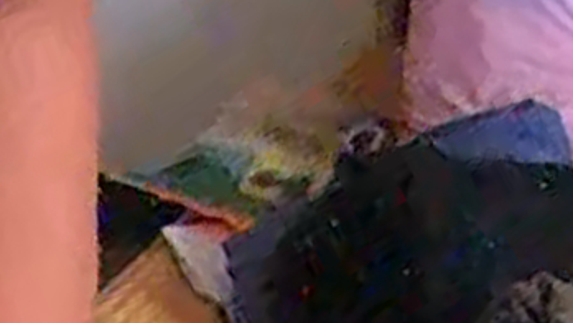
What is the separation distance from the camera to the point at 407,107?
3.298 ft

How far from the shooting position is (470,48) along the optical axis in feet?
3.233

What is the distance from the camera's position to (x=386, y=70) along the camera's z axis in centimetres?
103.2

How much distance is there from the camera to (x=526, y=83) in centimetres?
96.2

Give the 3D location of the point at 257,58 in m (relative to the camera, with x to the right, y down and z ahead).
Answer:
(-0.023, -0.083, 1.075)

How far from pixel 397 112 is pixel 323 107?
0.211 ft

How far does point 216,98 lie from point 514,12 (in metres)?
0.254

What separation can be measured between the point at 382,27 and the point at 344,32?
0.033 meters

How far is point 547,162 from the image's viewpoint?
943 mm

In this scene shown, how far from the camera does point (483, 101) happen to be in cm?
97.7

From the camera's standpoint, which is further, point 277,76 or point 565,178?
point 277,76

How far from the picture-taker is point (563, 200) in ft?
3.032

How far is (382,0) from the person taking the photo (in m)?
1.053

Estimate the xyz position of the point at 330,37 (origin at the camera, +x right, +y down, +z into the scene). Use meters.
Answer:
(0.035, -0.099, 1.057)

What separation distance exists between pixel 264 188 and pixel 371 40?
0.467ft

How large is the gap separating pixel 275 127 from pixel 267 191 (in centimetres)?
6.2

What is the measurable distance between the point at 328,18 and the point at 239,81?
0.289 feet

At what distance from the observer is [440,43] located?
99.8cm

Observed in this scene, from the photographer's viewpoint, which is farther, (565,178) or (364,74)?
(364,74)

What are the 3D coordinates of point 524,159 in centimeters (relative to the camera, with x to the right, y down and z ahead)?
(17.3, -0.2, 95.2)
